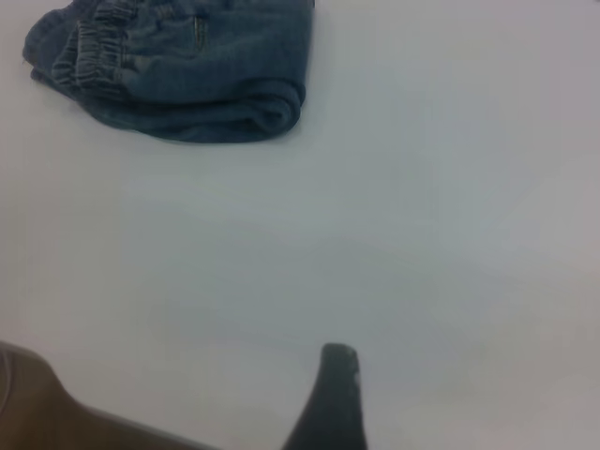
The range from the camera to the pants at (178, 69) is 529mm.
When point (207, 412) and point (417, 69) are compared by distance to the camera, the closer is point (207, 412).
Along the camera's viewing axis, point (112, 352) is 429mm out.
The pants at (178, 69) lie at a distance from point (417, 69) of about 238mm.
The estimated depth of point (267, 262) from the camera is 466mm.
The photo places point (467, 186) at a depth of 503mm.
